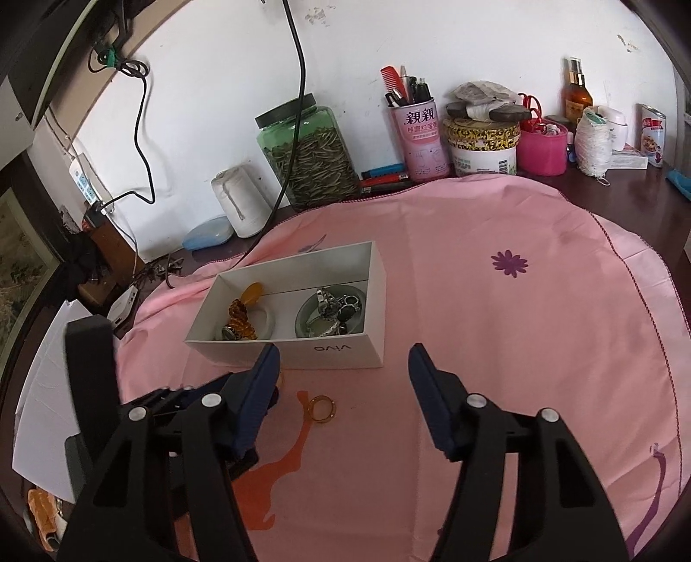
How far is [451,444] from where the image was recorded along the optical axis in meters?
0.061

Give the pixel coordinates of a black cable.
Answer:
[302,76]

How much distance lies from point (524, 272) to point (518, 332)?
62 millimetres

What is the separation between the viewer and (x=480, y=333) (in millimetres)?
177

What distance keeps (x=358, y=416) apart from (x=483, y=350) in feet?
0.332

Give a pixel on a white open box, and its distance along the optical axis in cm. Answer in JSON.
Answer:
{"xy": [372, 264], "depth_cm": 20.4}

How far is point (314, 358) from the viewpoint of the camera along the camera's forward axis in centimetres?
19.4

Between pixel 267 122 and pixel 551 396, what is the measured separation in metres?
0.400

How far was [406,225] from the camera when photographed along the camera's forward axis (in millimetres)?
293

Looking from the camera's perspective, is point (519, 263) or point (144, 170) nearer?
point (519, 263)

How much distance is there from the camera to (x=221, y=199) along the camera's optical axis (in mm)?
384

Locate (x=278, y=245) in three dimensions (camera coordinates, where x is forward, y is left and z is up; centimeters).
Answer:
(34.4, 8.7, 5.0)

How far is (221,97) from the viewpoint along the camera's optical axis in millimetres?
315

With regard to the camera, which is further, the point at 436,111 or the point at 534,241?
the point at 436,111

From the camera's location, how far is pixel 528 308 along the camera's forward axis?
0.564ft

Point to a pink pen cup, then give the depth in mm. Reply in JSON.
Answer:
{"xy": [417, 138], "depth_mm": 298}

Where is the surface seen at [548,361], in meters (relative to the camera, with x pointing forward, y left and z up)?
(0.140, -0.144, -0.055)

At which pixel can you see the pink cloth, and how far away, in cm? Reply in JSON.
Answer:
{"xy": [518, 346], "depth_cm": 15.7}

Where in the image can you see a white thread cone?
(593, 146)

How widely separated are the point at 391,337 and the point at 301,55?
12.00 inches

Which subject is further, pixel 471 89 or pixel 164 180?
pixel 164 180

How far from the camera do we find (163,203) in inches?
18.46
